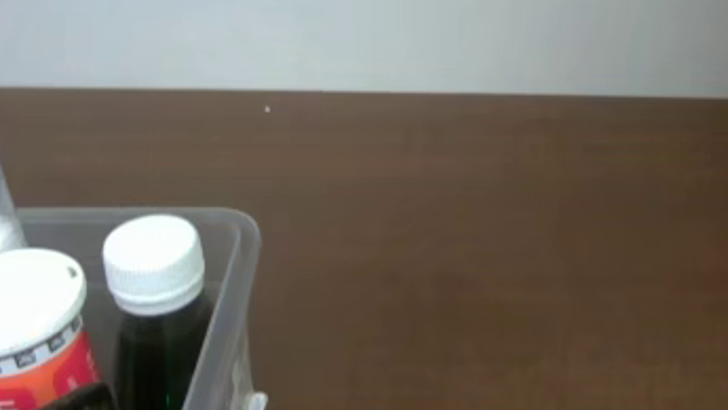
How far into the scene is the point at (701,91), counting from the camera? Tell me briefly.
About 61.8 cm from the camera.

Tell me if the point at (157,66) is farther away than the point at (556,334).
Yes

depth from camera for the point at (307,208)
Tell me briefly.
46.8 cm, roughly.

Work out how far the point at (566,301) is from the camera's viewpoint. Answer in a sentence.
Its depth is about 37.9 cm.

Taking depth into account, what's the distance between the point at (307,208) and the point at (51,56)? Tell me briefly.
About 32.2 cm, straight-line.

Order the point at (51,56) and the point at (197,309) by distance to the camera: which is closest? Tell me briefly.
The point at (197,309), I think.

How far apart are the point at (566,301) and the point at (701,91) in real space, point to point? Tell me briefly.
Looks like 35.8 cm.

